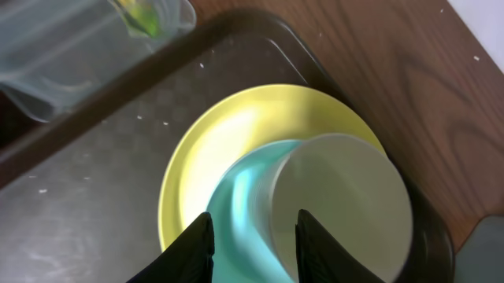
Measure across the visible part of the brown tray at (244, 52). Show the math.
Real span ≈ 25.0 cm
Opposite edges: (33, 239), (297, 37)
Span in pixels = √((297 - 33)² + (239 - 37)²) = 332 px
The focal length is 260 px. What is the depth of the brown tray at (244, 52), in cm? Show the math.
Depth = focal length · real span / span in pixels = 260 · 25.0 / 332 = 19.6 cm
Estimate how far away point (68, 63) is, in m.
0.174
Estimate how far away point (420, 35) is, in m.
0.265
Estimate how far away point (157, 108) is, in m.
0.193
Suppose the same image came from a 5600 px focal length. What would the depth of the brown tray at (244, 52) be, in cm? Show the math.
Depth = focal length · real span / span in pixels = 5600 · 25.0 / 332 = 421.7 cm
